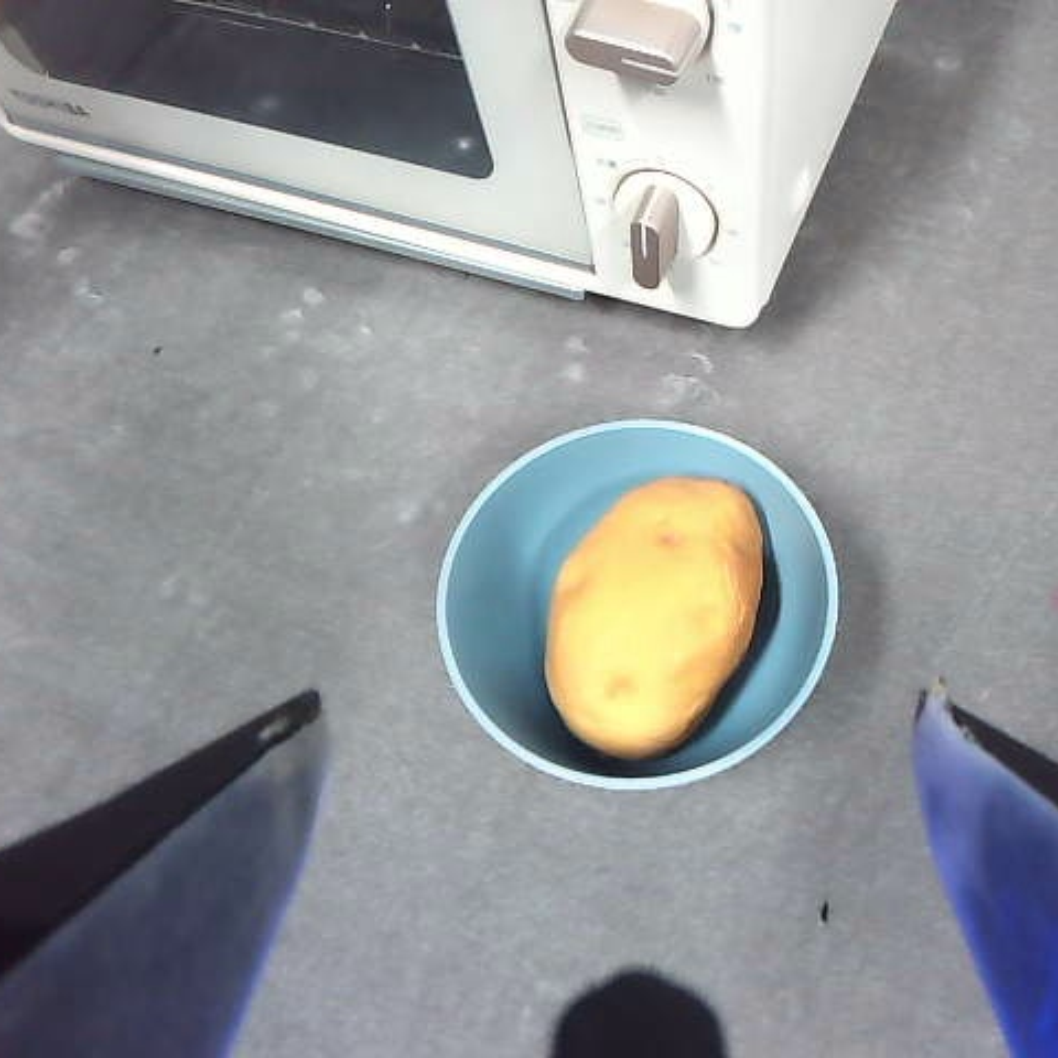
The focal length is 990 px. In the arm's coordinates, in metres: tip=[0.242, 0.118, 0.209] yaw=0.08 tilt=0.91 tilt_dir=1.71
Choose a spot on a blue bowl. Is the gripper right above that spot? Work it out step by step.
Blue bowl: at (527, 519)
Spot straight below the gripper: (655, 944)
Offset right in the image ≈ -0.042 m
Offset up in the image ≈ 0.129 m
Image right, in the arm's axes = (cos(yaw), sin(yaw)) = (cos(0.08), sin(0.08)) = (0.997, 0.080)
Image up, in the arm's axes = (-sin(yaw), cos(yaw)) = (-0.080, 0.997)
Move = offset right × image right + offset up × image up = -0.042 × (0.997, 0.080) + 0.129 × (-0.080, 0.997) = (-0.052, 0.125) m
Goal = tip + move = (0.242, 0.118) + (-0.052, 0.125) = (0.190, 0.243) m
Length of the move = √((-0.052)² + 0.125²) = 0.135 m
Lined up (within 0.02 m)? 0.135 ≥ 0.02, so no
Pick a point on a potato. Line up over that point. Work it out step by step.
Potato: at (655, 596)
Spot straight below the gripper: (655, 944)
Offset right in the image ≈ 0.002 m
Offset up in the image ≈ 0.088 m
Image right, in the arm's axes = (cos(yaw), sin(yaw)) = (cos(0.08), sin(0.08)) = (0.997, 0.080)
Image up, in the arm's axes = (-sin(yaw), cos(yaw)) = (-0.080, 0.997)
Move = offset right × image right + offset up × image up = 0.002 × (0.997, 0.080) + 0.088 × (-0.080, 0.997) = (-0.005, 0.088) m
Goal = tip + move = (0.242, 0.118) + (-0.005, 0.088) = (0.237, 0.206) m
Length of the move = √((-0.005)² + 0.088²) = 0.088 m
Lined up before the move (within 0.02 m)? 0.088 ≥ 0.02, so no
